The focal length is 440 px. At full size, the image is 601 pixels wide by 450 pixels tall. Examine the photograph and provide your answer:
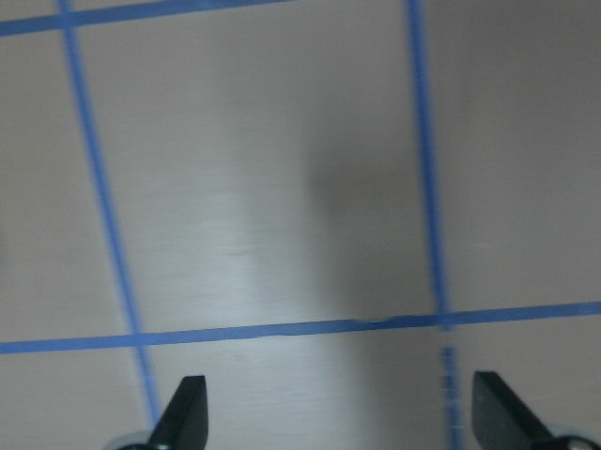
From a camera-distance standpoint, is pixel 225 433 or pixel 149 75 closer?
pixel 149 75

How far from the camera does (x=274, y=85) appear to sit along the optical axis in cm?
30.7

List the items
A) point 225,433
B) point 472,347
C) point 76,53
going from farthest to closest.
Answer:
point 225,433 > point 472,347 > point 76,53

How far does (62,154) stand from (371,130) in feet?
0.747

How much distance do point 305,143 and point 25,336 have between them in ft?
0.920

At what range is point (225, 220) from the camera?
0.332 meters

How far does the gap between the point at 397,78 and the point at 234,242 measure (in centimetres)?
16.8

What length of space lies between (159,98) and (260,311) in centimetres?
17.7

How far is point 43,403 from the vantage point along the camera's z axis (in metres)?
0.377

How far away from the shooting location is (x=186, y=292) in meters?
0.347

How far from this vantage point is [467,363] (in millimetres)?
350

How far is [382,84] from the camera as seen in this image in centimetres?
30.4

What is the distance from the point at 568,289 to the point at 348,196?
182 millimetres

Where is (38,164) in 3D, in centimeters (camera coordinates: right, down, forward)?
(-20.1, -4.5, 32.7)

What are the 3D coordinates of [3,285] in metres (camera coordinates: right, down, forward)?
(-0.245, 0.049, 0.352)

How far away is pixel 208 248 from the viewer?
338mm

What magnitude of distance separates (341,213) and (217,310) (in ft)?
0.413

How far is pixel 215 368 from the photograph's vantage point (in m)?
0.362

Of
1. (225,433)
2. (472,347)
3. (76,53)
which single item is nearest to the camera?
(76,53)

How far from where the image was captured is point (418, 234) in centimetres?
32.8

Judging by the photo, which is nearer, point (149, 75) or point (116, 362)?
point (149, 75)

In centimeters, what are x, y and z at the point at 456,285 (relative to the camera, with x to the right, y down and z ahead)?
(11.4, 4.7, 33.6)

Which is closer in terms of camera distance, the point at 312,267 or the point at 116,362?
the point at 312,267
